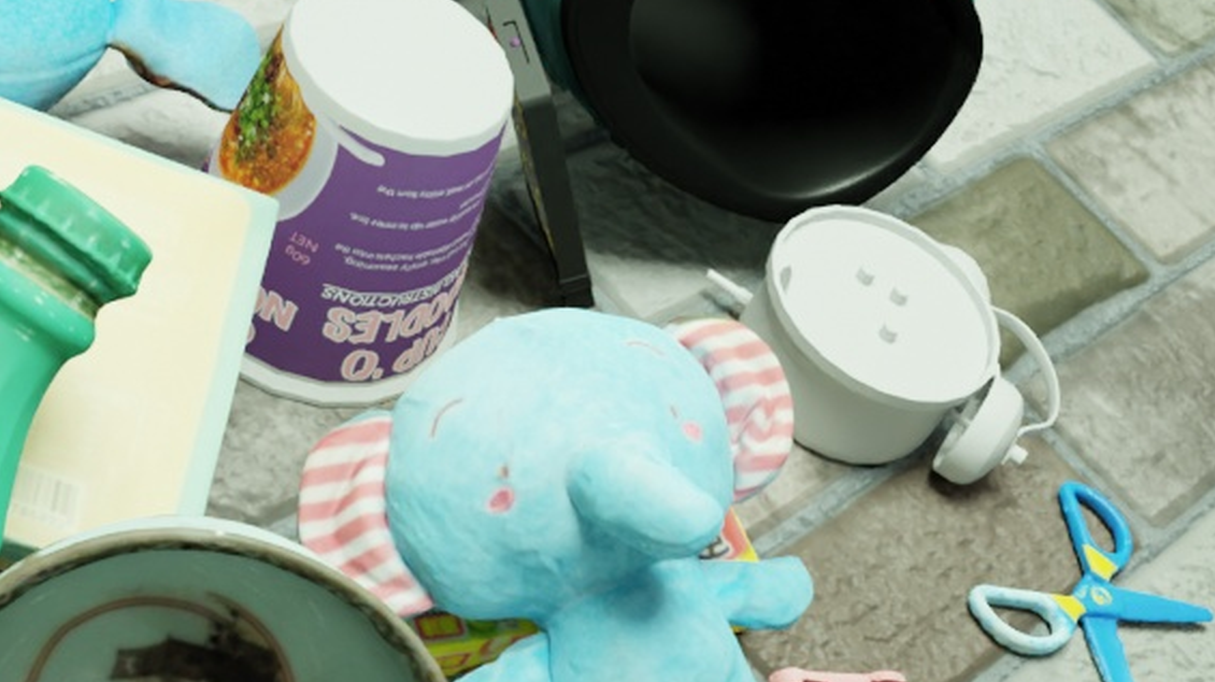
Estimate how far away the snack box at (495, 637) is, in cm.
72.6
